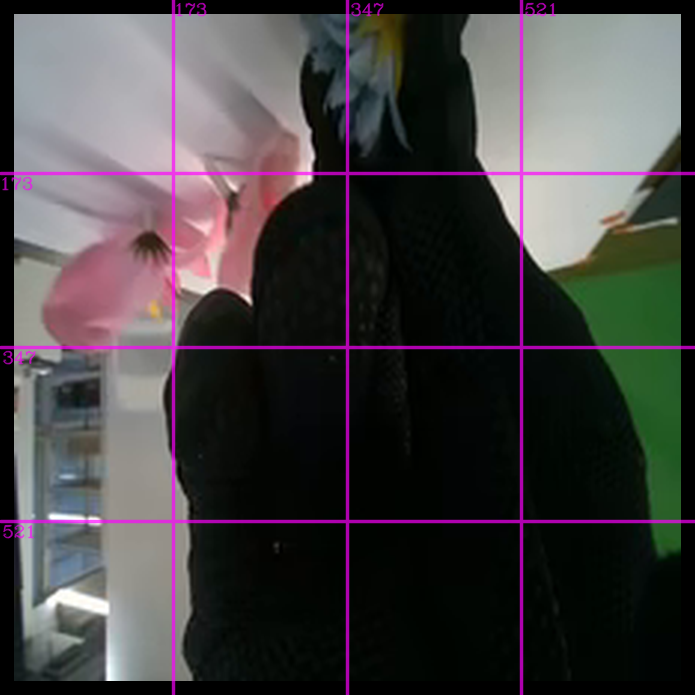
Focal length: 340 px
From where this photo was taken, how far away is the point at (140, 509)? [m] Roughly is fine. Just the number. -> 2.8
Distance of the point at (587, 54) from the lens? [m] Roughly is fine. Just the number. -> 0.1
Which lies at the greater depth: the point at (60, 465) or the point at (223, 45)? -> point at (60, 465)
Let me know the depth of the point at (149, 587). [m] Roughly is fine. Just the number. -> 2.8
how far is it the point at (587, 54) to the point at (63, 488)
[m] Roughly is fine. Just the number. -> 4.8
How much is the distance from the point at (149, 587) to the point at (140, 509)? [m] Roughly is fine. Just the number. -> 0.4
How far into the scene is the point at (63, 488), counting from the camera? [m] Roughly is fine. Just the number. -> 3.6
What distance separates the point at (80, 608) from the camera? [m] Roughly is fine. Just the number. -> 3.5
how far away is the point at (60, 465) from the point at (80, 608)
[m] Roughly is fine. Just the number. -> 0.9
